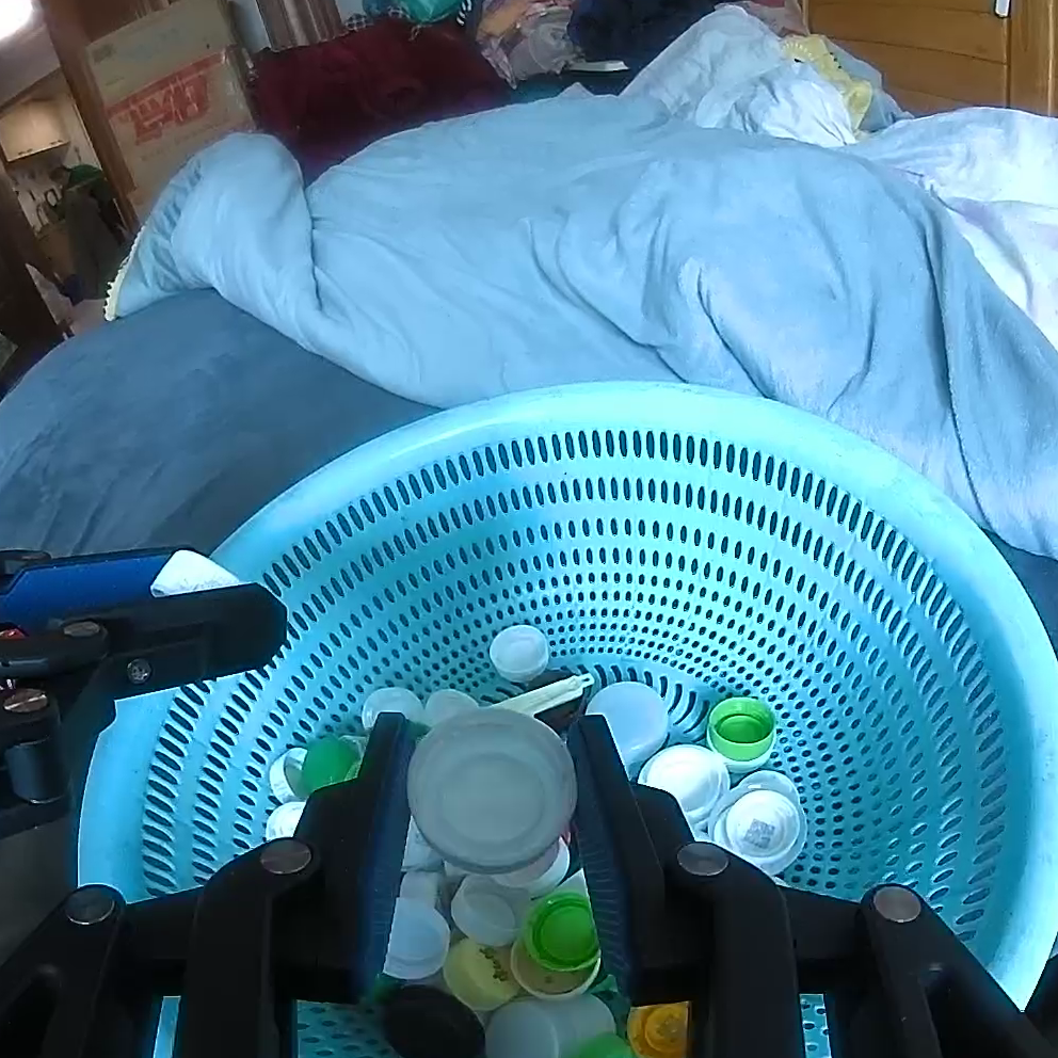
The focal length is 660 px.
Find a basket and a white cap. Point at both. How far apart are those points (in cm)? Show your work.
Basket: at (704, 545), depth ≈ 30.9 cm
White cap: at (491, 786), depth ≈ 10.7 cm
Gap in the image plane ≈ 11.6 cm
Depth gap = 30.9 - 10.7 = 20.2 cm
Straight-line distance = √(gap in the image plane² + depth gap²) = √(11.6² + 20.2²) = 23.3 cm
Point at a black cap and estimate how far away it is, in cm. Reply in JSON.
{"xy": [431, 1027], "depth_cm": 19.4}
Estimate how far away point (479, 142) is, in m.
0.985
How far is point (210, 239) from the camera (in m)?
0.866
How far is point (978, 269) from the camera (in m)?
0.322
